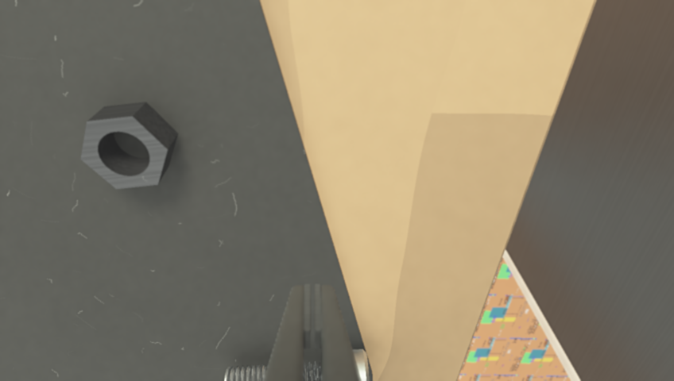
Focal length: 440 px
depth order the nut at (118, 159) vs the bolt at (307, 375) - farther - The bolt
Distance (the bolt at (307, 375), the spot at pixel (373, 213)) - 0.090 metres
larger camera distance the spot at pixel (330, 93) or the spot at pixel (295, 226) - The spot at pixel (295, 226)
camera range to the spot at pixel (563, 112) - 0.476 metres
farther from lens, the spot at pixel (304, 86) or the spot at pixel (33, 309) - The spot at pixel (33, 309)
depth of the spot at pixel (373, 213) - 0.182 metres
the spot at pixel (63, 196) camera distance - 0.169 metres
